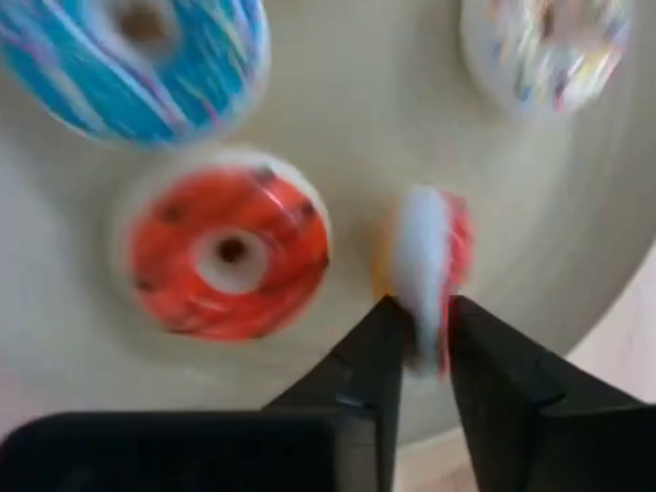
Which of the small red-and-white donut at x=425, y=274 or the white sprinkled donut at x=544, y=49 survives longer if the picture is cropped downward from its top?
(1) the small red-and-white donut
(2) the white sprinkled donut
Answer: 1
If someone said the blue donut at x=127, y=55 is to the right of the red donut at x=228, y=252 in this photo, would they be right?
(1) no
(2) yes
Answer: 1
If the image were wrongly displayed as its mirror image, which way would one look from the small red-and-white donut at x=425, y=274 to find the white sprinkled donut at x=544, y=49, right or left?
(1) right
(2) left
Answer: 2
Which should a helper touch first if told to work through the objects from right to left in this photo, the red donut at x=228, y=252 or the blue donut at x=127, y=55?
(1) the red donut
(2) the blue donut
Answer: 1
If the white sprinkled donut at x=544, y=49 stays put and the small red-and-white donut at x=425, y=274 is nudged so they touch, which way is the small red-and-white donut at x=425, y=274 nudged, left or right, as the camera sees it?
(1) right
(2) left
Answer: 1
